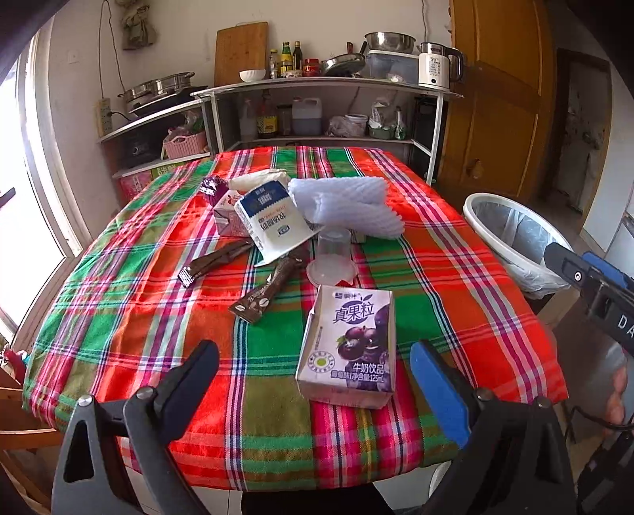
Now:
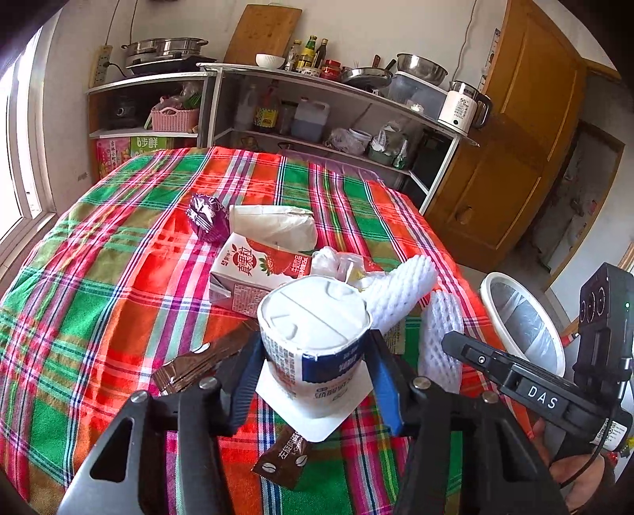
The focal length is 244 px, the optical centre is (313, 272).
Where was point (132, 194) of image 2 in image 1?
[162, 197]
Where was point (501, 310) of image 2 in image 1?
[503, 229]
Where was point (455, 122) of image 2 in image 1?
[432, 81]
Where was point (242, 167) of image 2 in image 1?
[242, 161]
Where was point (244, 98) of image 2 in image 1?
[243, 113]
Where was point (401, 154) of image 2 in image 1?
[398, 125]
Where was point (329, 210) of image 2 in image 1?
[312, 173]
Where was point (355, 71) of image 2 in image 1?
[329, 62]
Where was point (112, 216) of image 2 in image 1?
[150, 211]
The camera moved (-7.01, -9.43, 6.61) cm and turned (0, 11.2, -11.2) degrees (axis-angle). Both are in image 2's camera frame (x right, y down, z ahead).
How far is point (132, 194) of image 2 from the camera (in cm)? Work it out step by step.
In image 1: (162, 197)
Lens distortion: too large to triangulate
Depth by eye ≈ 25.5 cm
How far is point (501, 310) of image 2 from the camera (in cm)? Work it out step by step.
In image 1: (503, 229)
Lens distortion: too large to triangulate
Depth by eye ≈ 39.1 cm
